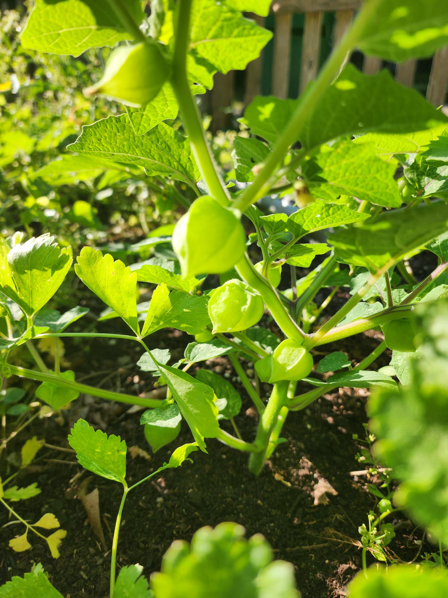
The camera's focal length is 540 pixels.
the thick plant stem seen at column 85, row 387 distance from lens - 0.339 meters
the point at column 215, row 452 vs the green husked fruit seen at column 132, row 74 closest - the green husked fruit seen at column 132, row 74
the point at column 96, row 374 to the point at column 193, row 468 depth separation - 0.108 meters
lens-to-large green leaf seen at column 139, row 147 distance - 0.280 meters
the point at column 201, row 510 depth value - 0.366 meters
